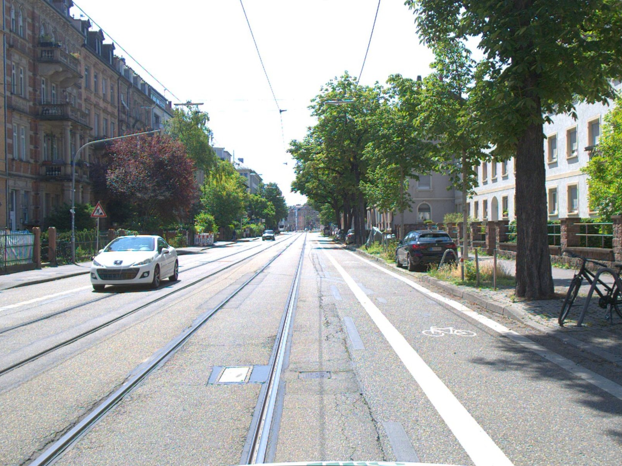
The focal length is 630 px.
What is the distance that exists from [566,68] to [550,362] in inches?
245

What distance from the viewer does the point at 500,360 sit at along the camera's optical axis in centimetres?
701

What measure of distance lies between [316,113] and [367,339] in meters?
44.5

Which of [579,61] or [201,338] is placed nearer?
[201,338]

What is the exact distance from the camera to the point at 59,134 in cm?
4428

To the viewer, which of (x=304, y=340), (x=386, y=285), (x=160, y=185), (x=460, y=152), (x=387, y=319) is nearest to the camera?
(x=304, y=340)

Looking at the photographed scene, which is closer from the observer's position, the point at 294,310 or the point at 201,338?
the point at 201,338

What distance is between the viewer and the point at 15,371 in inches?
261

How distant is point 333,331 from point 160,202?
4069cm

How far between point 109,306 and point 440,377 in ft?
25.4

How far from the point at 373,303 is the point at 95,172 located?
38.2m

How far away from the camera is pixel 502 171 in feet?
154

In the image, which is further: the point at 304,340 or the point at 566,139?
the point at 566,139

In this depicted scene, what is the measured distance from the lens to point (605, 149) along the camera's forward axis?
20.4 m

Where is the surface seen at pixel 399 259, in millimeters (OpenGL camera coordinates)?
(3635, -1050, -25737)

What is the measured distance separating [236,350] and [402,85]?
1267 centimetres

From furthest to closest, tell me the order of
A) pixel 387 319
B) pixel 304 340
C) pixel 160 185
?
pixel 160 185 > pixel 387 319 > pixel 304 340

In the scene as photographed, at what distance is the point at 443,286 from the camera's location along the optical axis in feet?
52.7

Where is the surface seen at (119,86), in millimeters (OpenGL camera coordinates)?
(-17898, 13039, -58902)

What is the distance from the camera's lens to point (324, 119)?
52365 millimetres

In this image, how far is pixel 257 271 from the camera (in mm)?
21667

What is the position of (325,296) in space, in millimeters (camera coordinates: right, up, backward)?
(321, -1294, -13407)

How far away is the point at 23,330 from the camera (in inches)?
373
